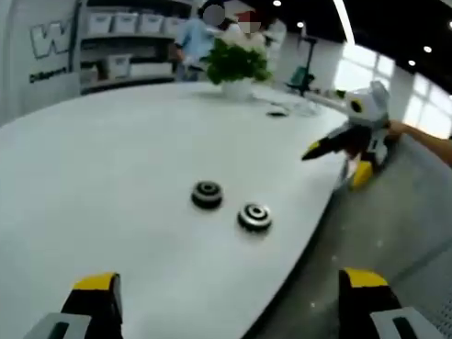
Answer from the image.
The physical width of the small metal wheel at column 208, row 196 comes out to 1.6 inches.
